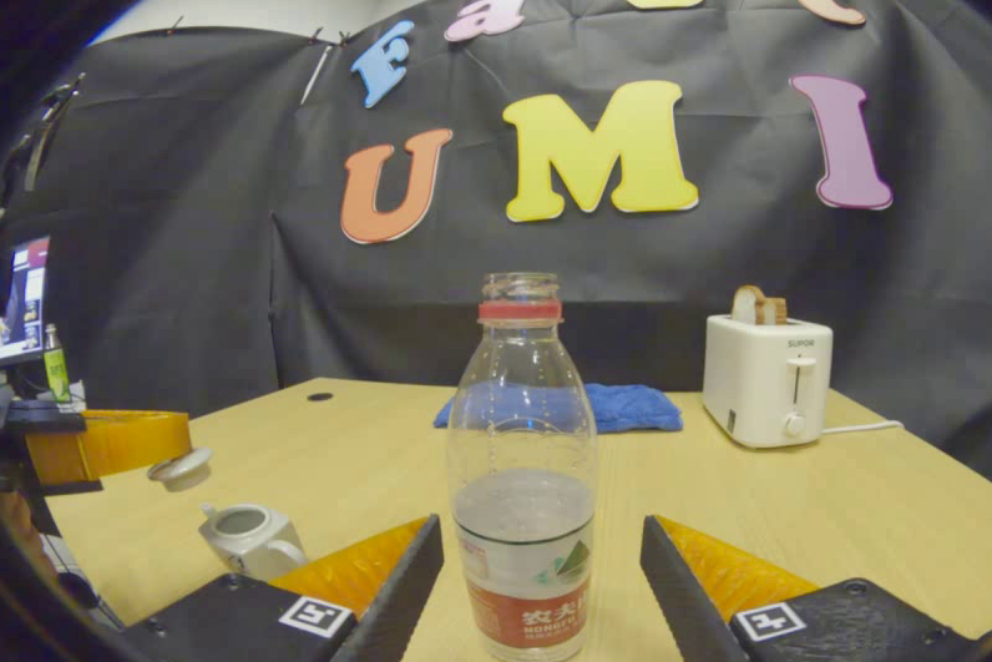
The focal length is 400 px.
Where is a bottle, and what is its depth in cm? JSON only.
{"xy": [522, 428], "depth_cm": 14.0}
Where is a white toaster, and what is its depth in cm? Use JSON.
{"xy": [765, 365], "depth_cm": 42.0}
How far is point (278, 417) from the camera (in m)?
0.62
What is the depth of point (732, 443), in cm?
48.0
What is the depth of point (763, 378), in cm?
42.5
